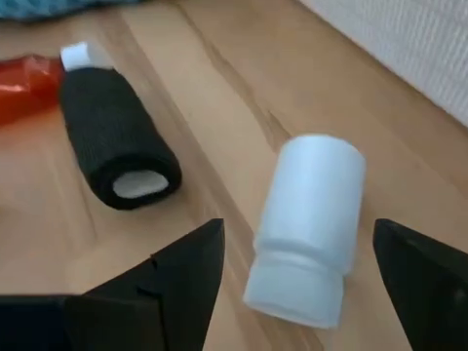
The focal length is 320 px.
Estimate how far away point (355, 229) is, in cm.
12.7
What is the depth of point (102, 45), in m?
0.258
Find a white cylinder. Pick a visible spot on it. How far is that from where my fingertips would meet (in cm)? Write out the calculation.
Where the fingertips would meet: pixel (298, 230), depth ≈ 10.9 cm
White cylinder: pixel (310, 226), depth ≈ 11.4 cm
Forward = object depth - fingertip depth = 11.4 - 10.9 = 0.5 cm
Right of the fingertips ≈ 0.5 cm
Down from the fingertips ≈ 0.0 cm
Total distance = sqrt(forward^2 + right^2 + down^2) = sqrt(0.5^2 + 0.5^2 + 0.0^2) = 0.7 cm
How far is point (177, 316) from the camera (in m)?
0.066
